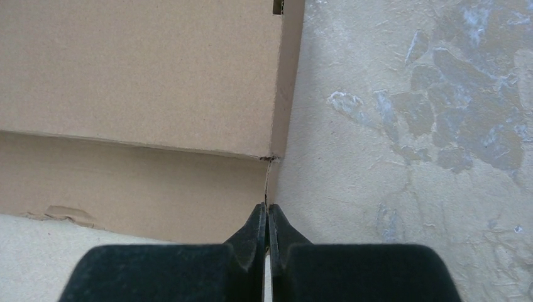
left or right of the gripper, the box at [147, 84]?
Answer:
Left
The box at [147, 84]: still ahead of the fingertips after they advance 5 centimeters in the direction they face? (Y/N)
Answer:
N
